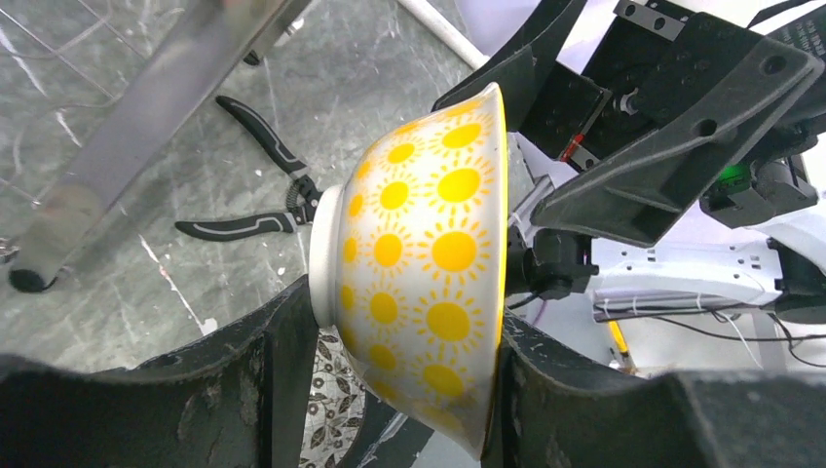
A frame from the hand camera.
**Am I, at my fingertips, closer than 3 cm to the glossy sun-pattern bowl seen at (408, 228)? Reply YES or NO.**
NO

